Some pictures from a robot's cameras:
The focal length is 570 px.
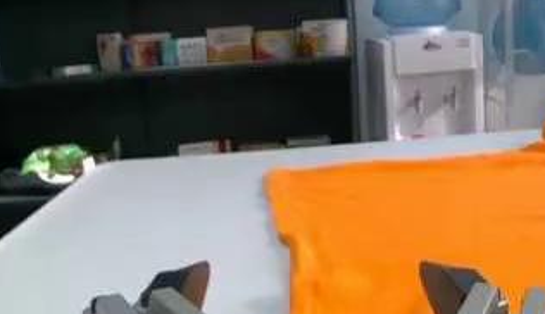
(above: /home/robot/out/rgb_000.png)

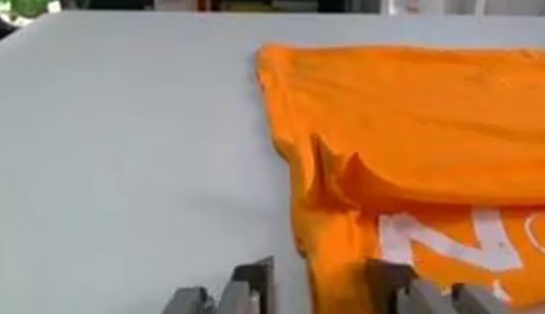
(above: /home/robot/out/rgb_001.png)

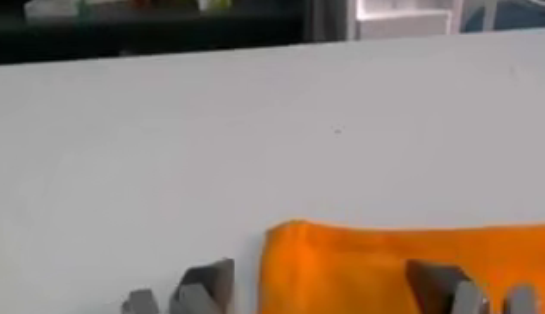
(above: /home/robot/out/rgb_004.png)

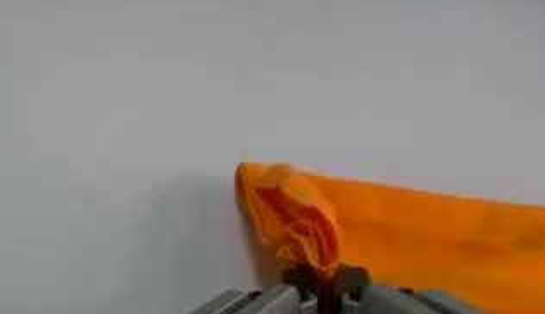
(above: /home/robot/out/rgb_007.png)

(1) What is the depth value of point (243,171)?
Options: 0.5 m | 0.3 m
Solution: 0.3 m
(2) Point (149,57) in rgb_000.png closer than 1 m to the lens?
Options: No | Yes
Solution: No
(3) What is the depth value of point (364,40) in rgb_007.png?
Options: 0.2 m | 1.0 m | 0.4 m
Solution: 0.4 m
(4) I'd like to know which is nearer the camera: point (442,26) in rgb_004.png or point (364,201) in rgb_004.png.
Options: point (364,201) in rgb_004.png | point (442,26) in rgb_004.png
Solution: point (364,201) in rgb_004.png
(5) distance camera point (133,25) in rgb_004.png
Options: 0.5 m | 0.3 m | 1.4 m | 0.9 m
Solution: 1.4 m
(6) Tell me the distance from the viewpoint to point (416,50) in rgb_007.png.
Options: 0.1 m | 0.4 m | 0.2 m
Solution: 0.4 m
